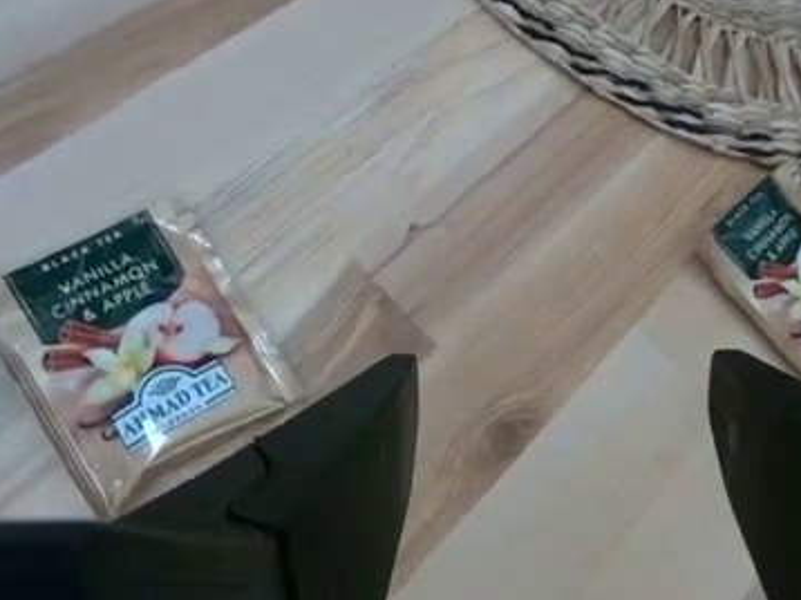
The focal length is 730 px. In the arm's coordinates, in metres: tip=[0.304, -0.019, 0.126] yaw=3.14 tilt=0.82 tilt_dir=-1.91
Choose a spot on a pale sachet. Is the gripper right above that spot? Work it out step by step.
Pale sachet: at (130, 350)
Going straight down, the gripper lands at: (397, 484)
Error right in the image ≈ -0.081 m
Error up in the image ≈ 0.035 m
Image right, in the arm's axes = (cos(yaw), sin(yaw)) = (cos(3.14), sin(3.14)) = (-1.000, 0.002)
Image up, in the arm's axes = (-sin(yaw), cos(yaw)) = (-0.002, -1.000)
Move = error right × image right + error up × image up = -0.081 × (-1.000, 0.002) + 0.035 × (-0.002, -1.000) = (0.081, -0.035) m
New position = tip + move = (0.304, -0.019) + (0.081, -0.035) = (0.385, -0.054) m
Length of the move = √(0.081² + (-0.035)²) = 0.088 m
Lined up (within 0.02 m)? 0.088 ≥ 0.02, so no
